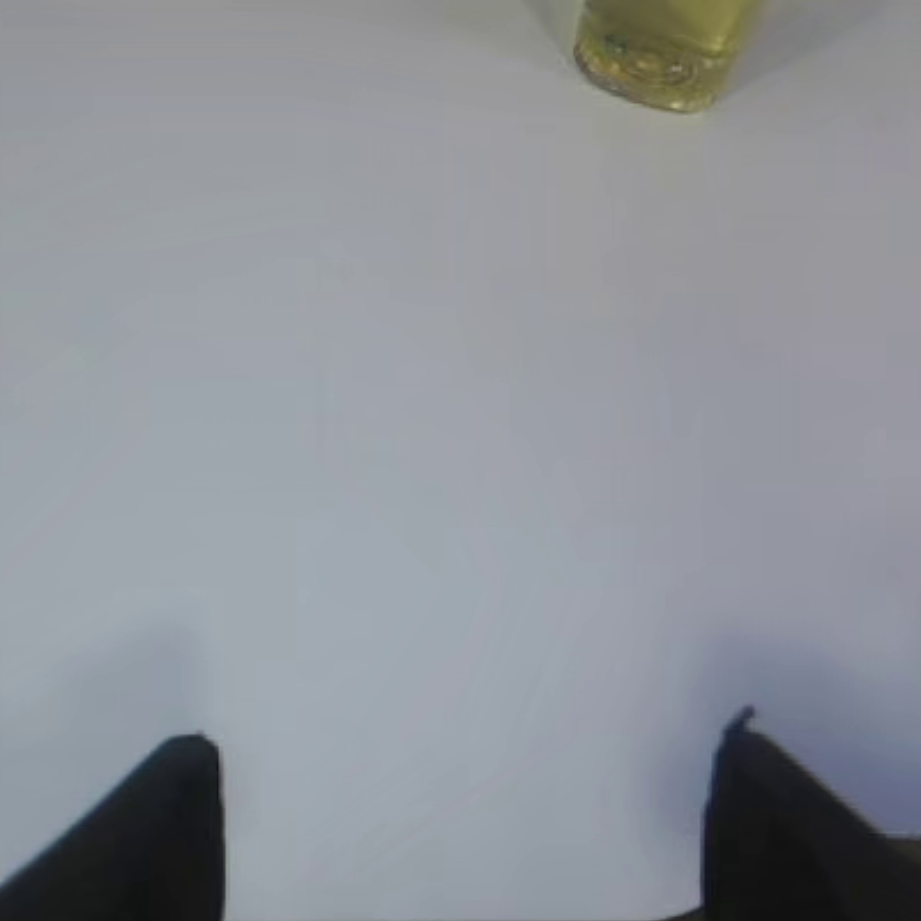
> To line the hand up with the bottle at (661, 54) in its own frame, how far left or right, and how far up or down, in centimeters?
7.5 cm right, then 8.0 cm up
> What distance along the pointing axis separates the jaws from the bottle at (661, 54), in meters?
approximately 0.351 m
